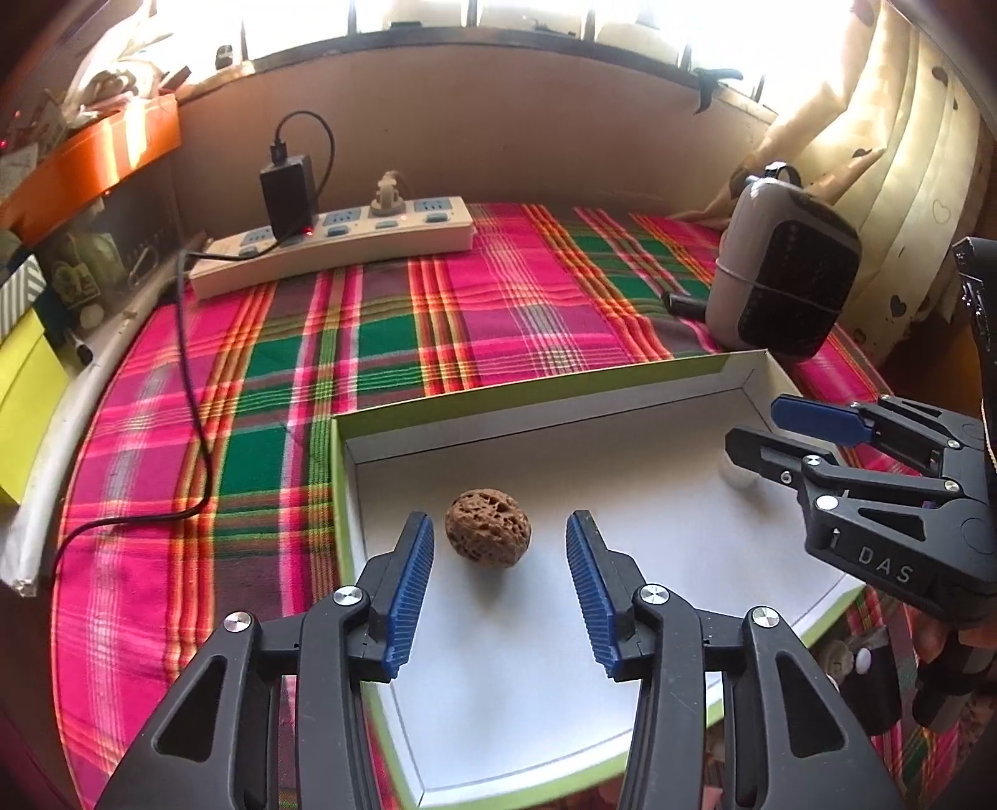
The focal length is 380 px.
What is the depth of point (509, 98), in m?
0.326
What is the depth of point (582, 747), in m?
0.100
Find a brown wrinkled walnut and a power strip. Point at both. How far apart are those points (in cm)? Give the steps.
Brown wrinkled walnut: at (486, 524), depth ~ 12.5 cm
Power strip: at (344, 237), depth ~ 26.0 cm
Offset in the image plane ~ 21.5 cm
Depth offset = 26.0 - 12.5 = 13.5 cm
Total distance = sqrt(offset in the image plane**2 + depth offset**2) = sqrt(21.5**2 + 13.5**2) = 25.4 cm
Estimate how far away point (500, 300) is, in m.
0.253
